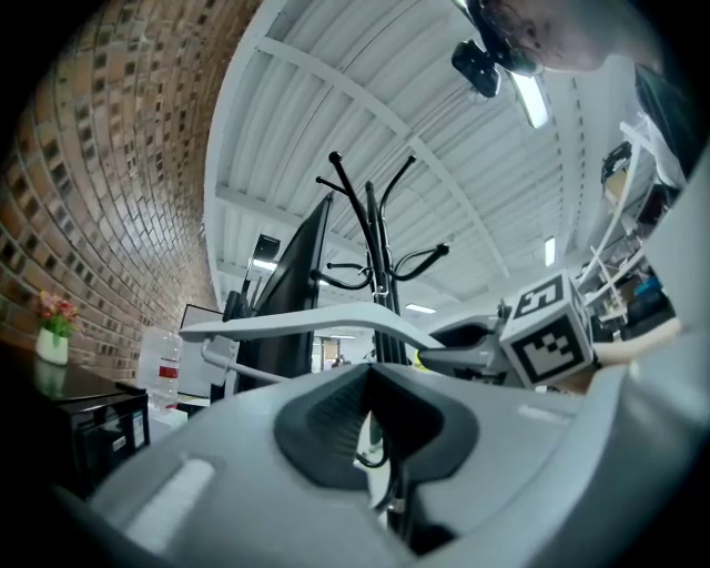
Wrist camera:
**Question:** The rack at (377, 232) to point (260, 156), how far?
**Answer:** approx. 1.64 metres

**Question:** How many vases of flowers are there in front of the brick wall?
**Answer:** One vase

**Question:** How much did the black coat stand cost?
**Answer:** I can't tell the coat stand's price from the photo.

**Question:** i need the depth for point (260, 156)
**Answer:** approx. 1.18 metres

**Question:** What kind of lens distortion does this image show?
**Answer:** It shows strong fisheye distortion, with straight lines bent and dark corners.

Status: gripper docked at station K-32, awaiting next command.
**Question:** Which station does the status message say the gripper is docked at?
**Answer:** Station K-32

**Question:** What's the camera depth reading for point (294, 226)?
**Answer:** approx. 1.80 metres

**Question:** Judge whether the rack at (377, 232) lies more than 0.7 metres away from the camera.
**Answer:** no

